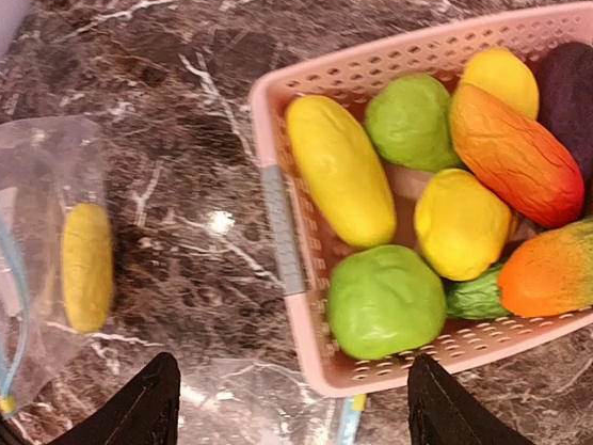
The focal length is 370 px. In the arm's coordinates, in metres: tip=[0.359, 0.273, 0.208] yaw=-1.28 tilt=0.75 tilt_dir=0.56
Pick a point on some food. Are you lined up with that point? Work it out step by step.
Food: pixel (386, 298)
Spot straight below the gripper: (342, 330)
Offset right in the image: about 0.026 m
Offset up in the image: about 0.018 m
Image right, in the arm's axes = (cos(yaw), sin(yaw)) = (cos(-1.28), sin(-1.28)) = (0.287, -0.958)
Image up, in the arm's axes = (-sin(yaw), cos(yaw)) = (0.958, 0.287)
Move = offset right * image right + offset up * image up = 0.026 * (0.287, -0.958) + 0.018 * (0.958, 0.287) = (0.025, -0.020) m
New position = tip + move = (0.359, 0.273) + (0.025, -0.020) = (0.384, 0.253) m
Length of the move = sqrt(0.025^2 + (-0.020)^2) = 0.032 m
Lined up (within 0.02 m)? 0.032 >= 0.02, so no
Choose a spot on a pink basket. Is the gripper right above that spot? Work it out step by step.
Pink basket: pixel (349, 76)
Spot straight below the gripper: (342, 330)
Offset right in the image: about 0.010 m
Offset up in the image: about 0.170 m
Image right, in the arm's axes = (cos(yaw), sin(yaw)) = (cos(-1.28), sin(-1.28)) = (0.287, -0.958)
Image up, in the arm's axes = (-sin(yaw), cos(yaw)) = (0.958, 0.287)
Move = offset right * image right + offset up * image up = 0.010 * (0.287, -0.958) + 0.170 * (0.958, 0.287) = (0.166, 0.039) m
New position = tip + move = (0.359, 0.273) + (0.166, 0.039) = (0.525, 0.312) m
Length of the move = sqrt(0.166^2 + 0.039^2) = 0.171 m
Lined up (within 0.02 m)? 0.171 >= 0.02, so no
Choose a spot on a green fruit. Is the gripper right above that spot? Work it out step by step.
Green fruit: pixel (405, 120)
Spot straight below the gripper: (342, 330)
Offset right in the image: about 0.045 m
Offset up in the image: about 0.130 m
Image right, in the arm's axes = (cos(yaw), sin(yaw)) = (cos(-1.28), sin(-1.28)) = (0.287, -0.958)
Image up, in the arm's axes = (-sin(yaw), cos(yaw)) = (0.958, 0.287)
Move = offset right * image right + offset up * image up = 0.045 * (0.287, -0.958) + 0.130 * (0.958, 0.287) = (0.137, -0.006) m
New position = tip + move = (0.359, 0.273) + (0.137, -0.006) = (0.496, 0.267) m
Length of the move = sqrt(0.137^2 + (-0.006)^2) = 0.137 m
Lined up (within 0.02 m)? 0.137 >= 0.02, so no
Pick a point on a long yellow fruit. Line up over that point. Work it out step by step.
Long yellow fruit: pixel (85, 242)
Spot straight below the gripper: (342, 330)
Offset right in the image: about -0.222 m
Offset up in the image: about 0.056 m
Image right, in the arm's axes = (cos(yaw), sin(yaw)) = (cos(-1.28), sin(-1.28)) = (0.287, -0.958)
Image up, in the arm's axes = (-sin(yaw), cos(yaw)) = (0.958, 0.287)
Move = offset right * image right + offset up * image up = -0.222 * (0.287, -0.958) + 0.056 * (0.958, 0.287) = (-0.010, 0.229) m
New position = tip + move = (0.359, 0.273) + (-0.010, 0.229) = (0.349, 0.502) m
Length of the move = sqrt((-0.010)^2 + 0.229^2) = 0.229 m
Lined up before the move (within 0.02 m)? 0.229 >= 0.02, so no
